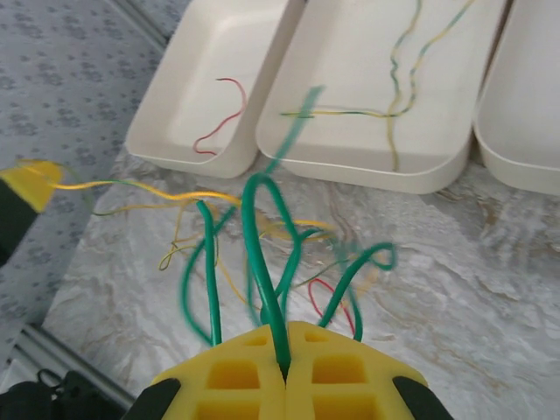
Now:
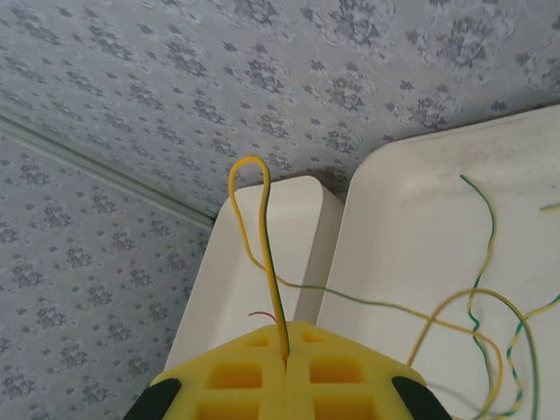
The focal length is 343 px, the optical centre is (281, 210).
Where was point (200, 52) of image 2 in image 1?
out of view
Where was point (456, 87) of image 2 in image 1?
out of view
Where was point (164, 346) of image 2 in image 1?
[111, 147]
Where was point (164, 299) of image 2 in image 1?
[113, 102]
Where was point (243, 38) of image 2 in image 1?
out of view
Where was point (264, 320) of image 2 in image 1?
[223, 100]
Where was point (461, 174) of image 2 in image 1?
out of view
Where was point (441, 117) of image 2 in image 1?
out of view
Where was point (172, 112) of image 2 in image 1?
out of view
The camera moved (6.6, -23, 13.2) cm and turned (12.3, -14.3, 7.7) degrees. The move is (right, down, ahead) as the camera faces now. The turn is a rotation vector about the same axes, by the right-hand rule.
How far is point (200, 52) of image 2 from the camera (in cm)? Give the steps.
Same point in image 1: out of view, so can't triangulate
Depth: about 34.8 cm
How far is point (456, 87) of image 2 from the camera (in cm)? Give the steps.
Same point in image 1: out of view, so can't triangulate
Depth: about 30.8 cm
